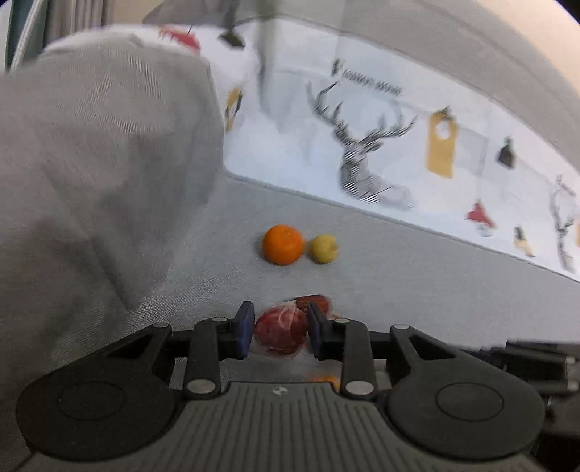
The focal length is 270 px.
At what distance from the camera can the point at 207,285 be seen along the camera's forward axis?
213mm

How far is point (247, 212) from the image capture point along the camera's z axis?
0.285 metres

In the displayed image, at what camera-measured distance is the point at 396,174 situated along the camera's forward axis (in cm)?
39.2

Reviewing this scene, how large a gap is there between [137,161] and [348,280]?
20.5 centimetres

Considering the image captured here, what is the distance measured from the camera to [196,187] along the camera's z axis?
0.800 feet

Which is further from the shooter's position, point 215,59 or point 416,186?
point 416,186

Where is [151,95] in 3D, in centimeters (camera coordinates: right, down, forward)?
(-8.7, -9.7, 14.4)

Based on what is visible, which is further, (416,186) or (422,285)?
(416,186)

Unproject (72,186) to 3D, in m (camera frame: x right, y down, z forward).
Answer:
(-0.090, -0.025, 0.088)

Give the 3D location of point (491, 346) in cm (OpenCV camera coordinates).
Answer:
(23.6, 11.6, 21.9)

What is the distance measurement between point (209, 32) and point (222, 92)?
19.6 cm

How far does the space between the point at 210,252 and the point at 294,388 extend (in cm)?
19.3

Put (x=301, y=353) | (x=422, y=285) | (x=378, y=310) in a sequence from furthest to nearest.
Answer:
(x=422, y=285) > (x=378, y=310) > (x=301, y=353)

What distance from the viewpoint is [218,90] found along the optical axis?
237mm

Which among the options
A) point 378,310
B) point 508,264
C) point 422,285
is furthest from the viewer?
point 508,264

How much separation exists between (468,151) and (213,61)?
1.457ft

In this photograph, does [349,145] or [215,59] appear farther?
[349,145]

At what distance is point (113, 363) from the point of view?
2.41 inches

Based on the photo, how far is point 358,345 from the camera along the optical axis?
0.274ft

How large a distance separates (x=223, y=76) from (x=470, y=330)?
15.17 inches

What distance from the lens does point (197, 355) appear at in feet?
0.246

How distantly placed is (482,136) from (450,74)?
131 millimetres

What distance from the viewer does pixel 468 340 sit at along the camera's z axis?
0.222 metres
